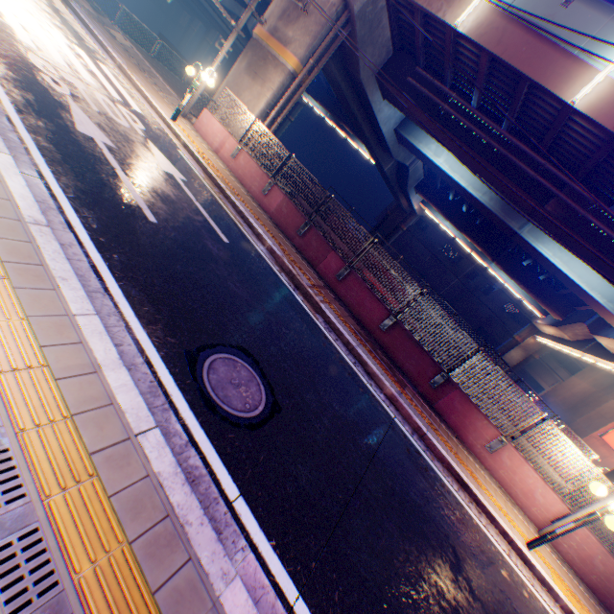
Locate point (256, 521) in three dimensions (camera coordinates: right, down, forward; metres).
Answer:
(-0.51, 2.17, 3.11)

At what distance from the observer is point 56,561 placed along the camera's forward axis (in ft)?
5.96

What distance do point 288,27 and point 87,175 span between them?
42.7 ft

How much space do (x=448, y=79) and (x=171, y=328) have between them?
16.4 metres

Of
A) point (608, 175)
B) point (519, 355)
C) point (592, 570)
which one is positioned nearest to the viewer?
point (592, 570)

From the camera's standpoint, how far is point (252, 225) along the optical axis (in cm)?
989

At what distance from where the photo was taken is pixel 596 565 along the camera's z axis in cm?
788

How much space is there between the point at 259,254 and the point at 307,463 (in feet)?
20.0

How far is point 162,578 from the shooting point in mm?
2104

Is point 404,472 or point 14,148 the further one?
point 404,472

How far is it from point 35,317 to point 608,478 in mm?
14691

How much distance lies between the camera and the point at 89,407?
2545 millimetres

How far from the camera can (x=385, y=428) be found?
6711mm

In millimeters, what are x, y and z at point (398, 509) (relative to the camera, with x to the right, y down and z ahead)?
(1479, 3276, 4957)

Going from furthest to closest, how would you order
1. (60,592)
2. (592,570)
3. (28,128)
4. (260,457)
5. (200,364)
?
(592,570), (28,128), (200,364), (260,457), (60,592)

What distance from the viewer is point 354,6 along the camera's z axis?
40.5 ft

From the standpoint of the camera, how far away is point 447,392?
9.37 metres

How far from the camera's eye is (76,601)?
1765 mm

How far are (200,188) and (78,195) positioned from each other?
15.9ft

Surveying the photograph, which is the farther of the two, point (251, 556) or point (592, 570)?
point (592, 570)

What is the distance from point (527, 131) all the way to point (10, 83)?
1663 centimetres

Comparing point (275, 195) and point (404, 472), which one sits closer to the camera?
point (404, 472)

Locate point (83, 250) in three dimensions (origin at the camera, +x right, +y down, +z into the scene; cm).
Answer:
(-295, -74, 405)
